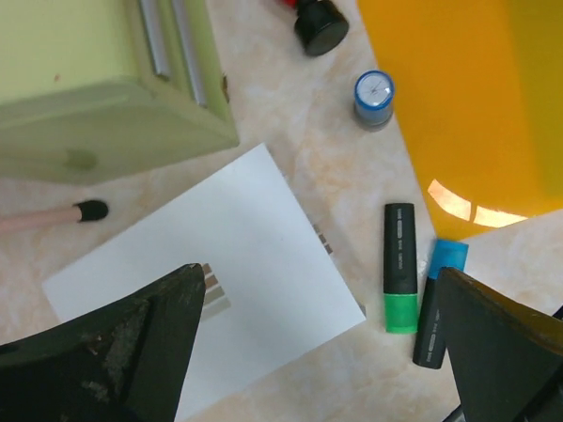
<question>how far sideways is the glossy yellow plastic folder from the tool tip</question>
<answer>0.187 m to the right</answer>
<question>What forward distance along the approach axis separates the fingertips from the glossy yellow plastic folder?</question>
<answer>0.208 m</answer>
